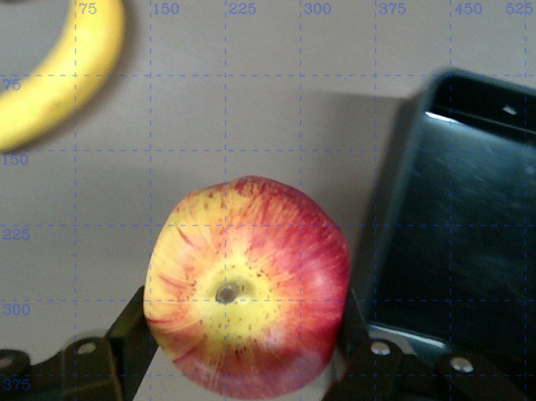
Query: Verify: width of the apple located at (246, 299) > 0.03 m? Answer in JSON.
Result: {"value": true}
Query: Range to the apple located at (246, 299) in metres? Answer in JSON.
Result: {"value_m": 0.124}
